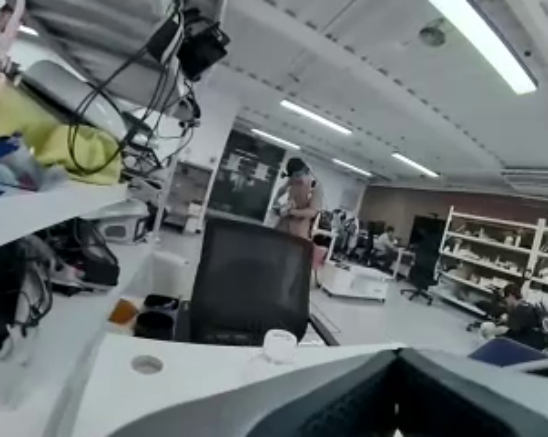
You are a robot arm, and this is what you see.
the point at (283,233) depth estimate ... 1.258 metres
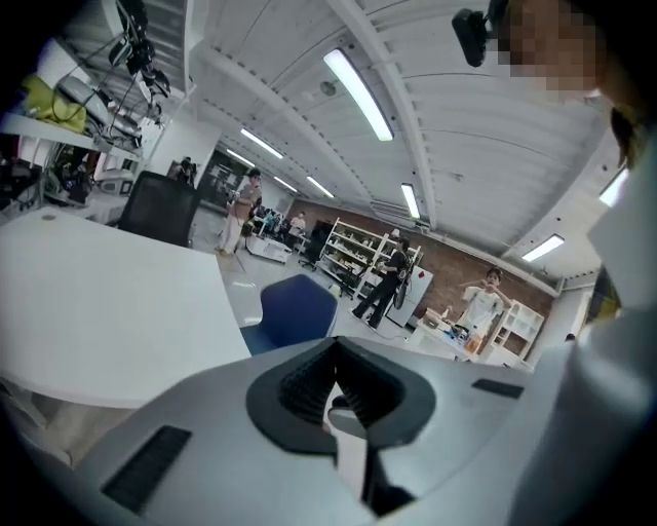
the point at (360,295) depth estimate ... 4.057 metres
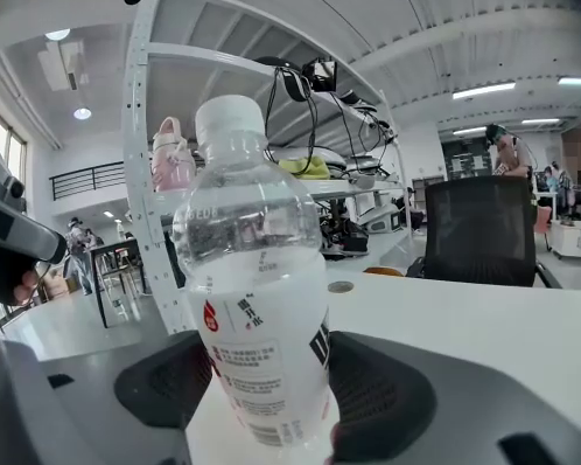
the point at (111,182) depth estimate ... 4.020 metres
